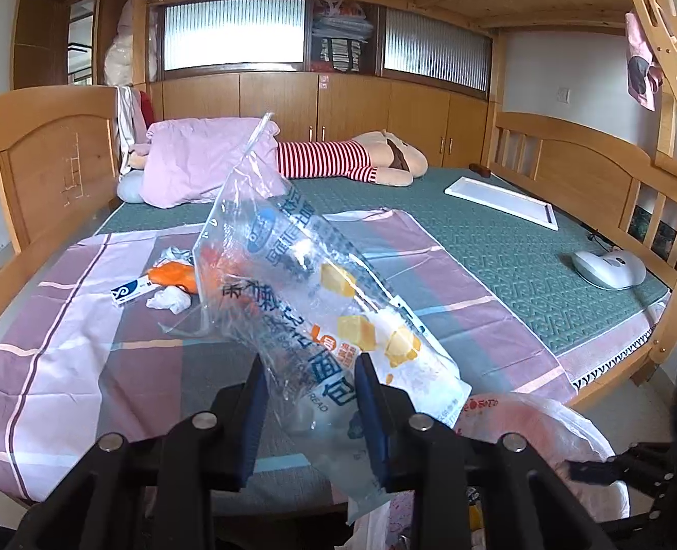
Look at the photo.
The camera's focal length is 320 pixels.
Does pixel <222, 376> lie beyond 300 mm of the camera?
Yes
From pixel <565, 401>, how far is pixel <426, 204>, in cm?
81.2 cm or so.
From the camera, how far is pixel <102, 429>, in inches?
About 10.4 in from the camera.
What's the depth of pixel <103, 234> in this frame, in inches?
Somewhere near 26.9 in.
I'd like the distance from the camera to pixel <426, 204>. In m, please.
Pixel <426, 204> sits about 1.054 m away.
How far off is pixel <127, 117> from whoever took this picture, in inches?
About 36.4 in.
